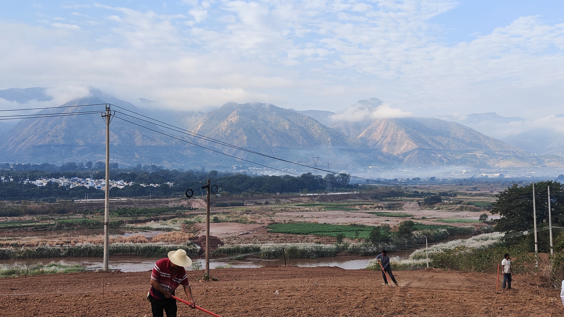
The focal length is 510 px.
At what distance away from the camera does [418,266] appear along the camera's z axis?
30.4 meters

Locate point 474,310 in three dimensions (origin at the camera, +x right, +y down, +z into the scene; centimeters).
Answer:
(430, 342, 1187)

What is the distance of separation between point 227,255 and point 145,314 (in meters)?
31.4

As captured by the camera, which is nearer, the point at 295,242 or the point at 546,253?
the point at 546,253

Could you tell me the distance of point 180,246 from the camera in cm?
4443

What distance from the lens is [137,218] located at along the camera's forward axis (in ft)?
246

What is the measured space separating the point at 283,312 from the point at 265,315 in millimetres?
493

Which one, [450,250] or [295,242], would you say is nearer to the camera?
[450,250]

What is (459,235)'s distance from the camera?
58.9 meters

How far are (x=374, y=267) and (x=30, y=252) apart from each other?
2757 cm

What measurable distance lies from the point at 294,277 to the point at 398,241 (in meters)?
28.2

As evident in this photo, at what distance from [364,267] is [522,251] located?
1035cm

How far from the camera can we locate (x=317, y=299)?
13427 mm

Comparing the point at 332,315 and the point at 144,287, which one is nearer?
the point at 332,315

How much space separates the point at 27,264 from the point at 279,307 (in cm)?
2559

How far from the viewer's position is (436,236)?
184 ft

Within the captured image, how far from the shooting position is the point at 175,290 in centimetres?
779

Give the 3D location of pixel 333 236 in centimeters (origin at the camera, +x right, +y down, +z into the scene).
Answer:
(551, 839, 5597)

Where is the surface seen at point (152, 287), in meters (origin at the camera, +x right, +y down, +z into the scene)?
(-2.02, 2.00, 7.85)

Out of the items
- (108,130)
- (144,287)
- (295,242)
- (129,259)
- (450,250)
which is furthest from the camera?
(295,242)

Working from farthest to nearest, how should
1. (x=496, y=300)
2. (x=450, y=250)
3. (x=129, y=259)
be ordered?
(x=129, y=259)
(x=450, y=250)
(x=496, y=300)

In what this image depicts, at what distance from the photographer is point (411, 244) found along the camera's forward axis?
48901 mm

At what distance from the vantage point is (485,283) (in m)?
19.4
